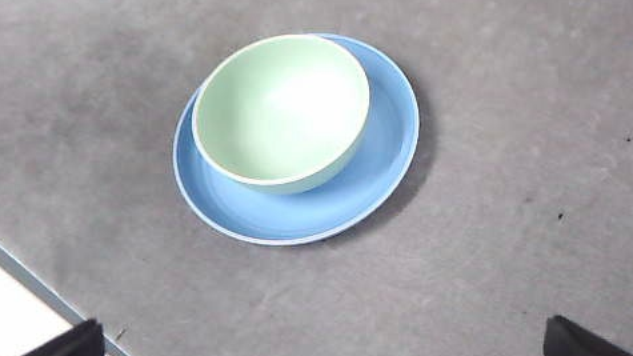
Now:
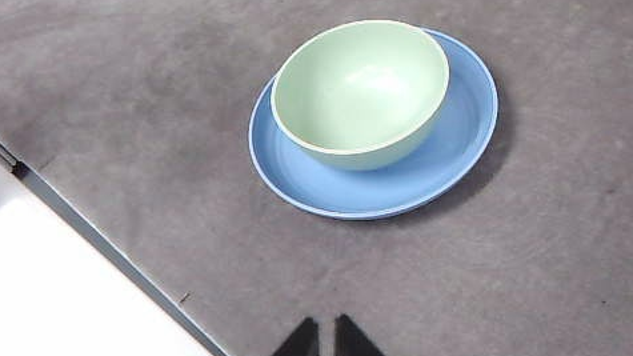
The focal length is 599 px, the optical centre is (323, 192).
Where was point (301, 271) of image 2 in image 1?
[237, 299]
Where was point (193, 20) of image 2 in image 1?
[106, 27]
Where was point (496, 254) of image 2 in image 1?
[424, 269]
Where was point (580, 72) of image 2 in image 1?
[497, 76]
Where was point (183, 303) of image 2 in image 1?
[119, 339]
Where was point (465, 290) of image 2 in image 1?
[397, 308]
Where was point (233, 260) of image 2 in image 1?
[168, 291]
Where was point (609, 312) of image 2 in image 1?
[530, 322]
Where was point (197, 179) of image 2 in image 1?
[124, 205]
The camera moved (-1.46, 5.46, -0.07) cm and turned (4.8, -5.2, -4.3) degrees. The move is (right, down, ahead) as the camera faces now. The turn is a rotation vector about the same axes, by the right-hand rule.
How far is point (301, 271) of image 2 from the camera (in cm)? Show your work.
In image 1: (237, 299)
Lens distortion: small
Without the rotation = (237, 299) rotated by (-4.8, 5.2, 4.3) degrees = (281, 346)
Shift in y = 346 - 271 = 75 px
Pixels from centre = 346 - 192 = 154 px
Depth = (focal length * move down - pixels from centre * move ahead) / shift = (599 * 5.46 - 154 * (-0.07)) / 75 = (3270.54 - (-10.78)) / 75 = 3281.32 / 75 = 43.8 cm
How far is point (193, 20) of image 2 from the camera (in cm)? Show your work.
In image 1: (106, 27)
Lens distortion: small
Without the rotation = (106, 27) rotated by (-4.8, 5.2, 4.3) degrees = (180, 71)
Shift in y = 71 - 20 = 51 px
Pixels from centre = 71 - 192 = -121 px
Depth = (focal length * move down - pixels from centre * move ahead) / shift = (599 * 5.46 - (-121) * (-0.07)) / 51 = (3270.54 - 8.47) / 51 = 3262.07 / 51 = 64.0 cm
